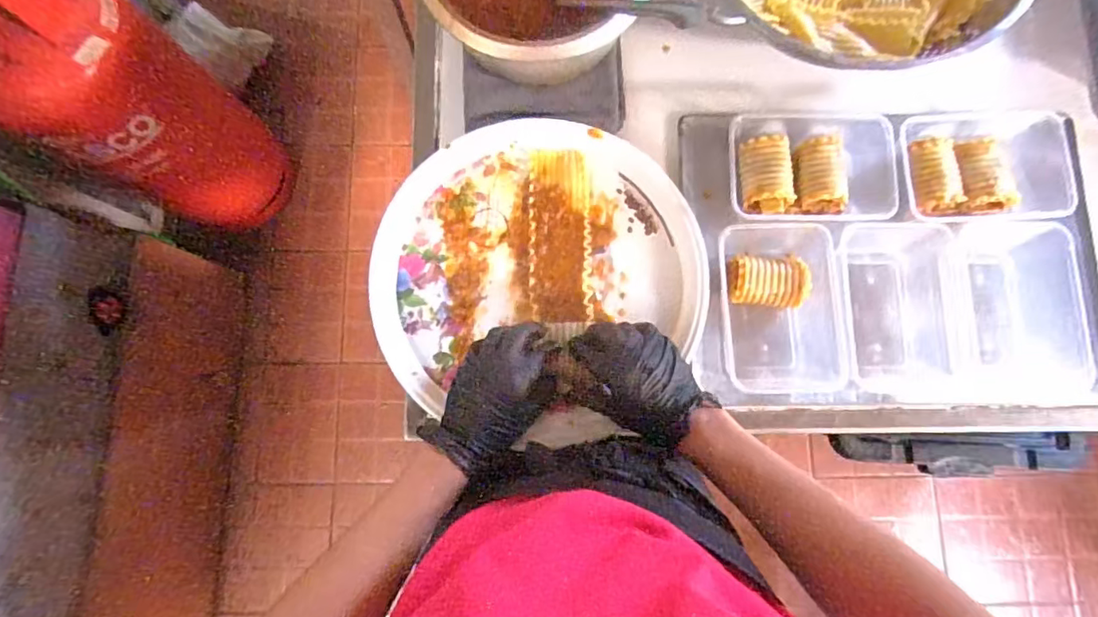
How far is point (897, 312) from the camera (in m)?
0.55
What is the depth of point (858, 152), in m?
0.58
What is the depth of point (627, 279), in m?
0.57
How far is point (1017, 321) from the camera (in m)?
0.56
